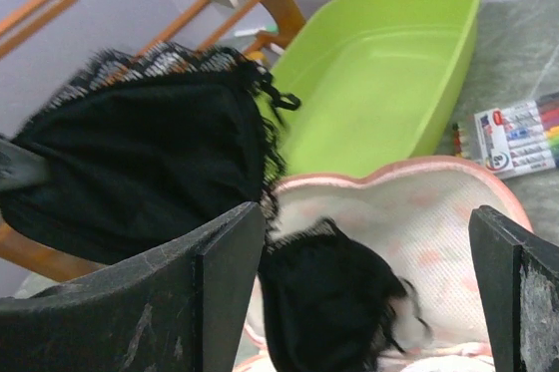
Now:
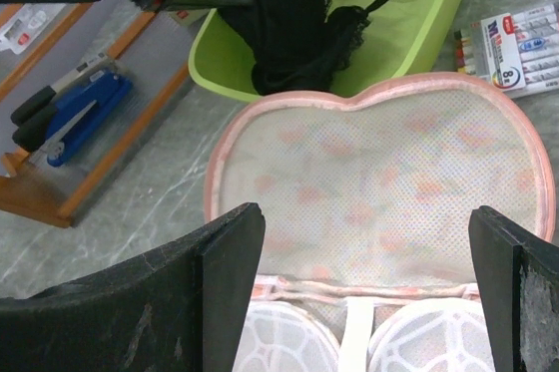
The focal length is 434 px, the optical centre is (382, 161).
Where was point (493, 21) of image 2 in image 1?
[485, 114]
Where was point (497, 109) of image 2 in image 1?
[487, 186]
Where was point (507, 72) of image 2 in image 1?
[497, 156]
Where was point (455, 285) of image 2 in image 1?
[454, 345]
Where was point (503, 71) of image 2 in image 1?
[494, 156]
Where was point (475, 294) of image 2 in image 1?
[473, 353]
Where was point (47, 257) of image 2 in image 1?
hidden
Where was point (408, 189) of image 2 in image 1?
[412, 257]
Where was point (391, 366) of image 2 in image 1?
out of view
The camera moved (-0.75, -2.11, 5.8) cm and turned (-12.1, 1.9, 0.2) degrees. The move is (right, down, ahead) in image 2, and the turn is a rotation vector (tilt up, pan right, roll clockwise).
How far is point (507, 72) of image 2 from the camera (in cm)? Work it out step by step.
Match in image 1: (497, 156)
Lens distortion: small
With the camera's turn undone = (497, 156) rotated by (12.1, -1.9, -0.2) degrees = (484, 63)
Parallax in x = 484 - 507 = -23 px
Pixels from centre = 484 - 382 = 102 px
Depth = (focal length × move right - pixels from centre × move ahead) / parallax = (434 × (-0.75) - 102 × 5.8) / (-23) = (-325.5 - 591.6) / (-23) = -917.1 / (-23) = 39.9 cm
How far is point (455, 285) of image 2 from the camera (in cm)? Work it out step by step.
Match in image 1: (454, 345)
Lens distortion: small
With the camera's turn undone = (454, 345) rotated by (12.1, -1.9, -0.2) degrees = (436, 244)
Parallax in y = 244 - 285 = -41 px
Pixels from centre = 244 - 161 = 83 px
Depth = (focal length × move down - pixels from centre × move ahead) / parallax = (434 × (-2.11) - 83 × 5.8) / (-41) = (-915.74 - 481.4) / (-41) = -1397.14 / (-41) = 34.1 cm
